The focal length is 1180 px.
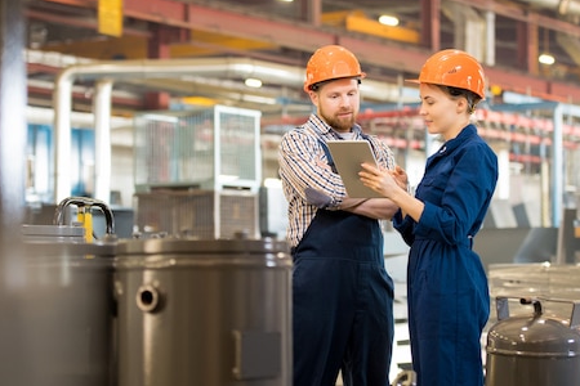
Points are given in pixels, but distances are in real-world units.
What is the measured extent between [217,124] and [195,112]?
58 cm

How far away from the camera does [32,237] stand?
3.83 metres

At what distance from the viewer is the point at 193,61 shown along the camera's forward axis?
47.1 feet

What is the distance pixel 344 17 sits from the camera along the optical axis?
65.8 ft

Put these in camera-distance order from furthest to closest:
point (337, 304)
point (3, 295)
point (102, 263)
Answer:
1. point (337, 304)
2. point (102, 263)
3. point (3, 295)

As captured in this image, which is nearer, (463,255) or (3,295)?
(3,295)

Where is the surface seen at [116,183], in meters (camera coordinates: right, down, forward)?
(-2.58, -0.14, 17.60)

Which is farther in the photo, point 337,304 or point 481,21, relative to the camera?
point 481,21

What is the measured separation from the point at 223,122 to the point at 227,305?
30.3 feet

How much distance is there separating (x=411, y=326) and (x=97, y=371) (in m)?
1.80

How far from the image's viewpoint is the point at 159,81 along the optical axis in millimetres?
16999

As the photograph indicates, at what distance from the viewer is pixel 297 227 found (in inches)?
169

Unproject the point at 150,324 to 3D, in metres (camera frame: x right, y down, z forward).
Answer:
(-0.32, 0.30, 2.68)

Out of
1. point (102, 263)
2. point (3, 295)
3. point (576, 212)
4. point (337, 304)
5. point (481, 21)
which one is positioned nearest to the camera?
point (3, 295)

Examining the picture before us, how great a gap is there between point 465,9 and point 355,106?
551 inches

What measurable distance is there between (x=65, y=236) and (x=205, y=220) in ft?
24.7

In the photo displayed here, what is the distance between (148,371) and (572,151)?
14.7 meters

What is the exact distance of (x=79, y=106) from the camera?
19796 mm

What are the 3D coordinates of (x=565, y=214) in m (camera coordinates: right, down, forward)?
(2.63, 0.20, 11.24)

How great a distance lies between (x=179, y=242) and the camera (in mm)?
2660

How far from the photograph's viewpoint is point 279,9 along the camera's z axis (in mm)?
21818

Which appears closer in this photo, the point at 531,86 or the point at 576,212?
the point at 576,212

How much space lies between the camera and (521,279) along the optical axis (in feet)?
28.1
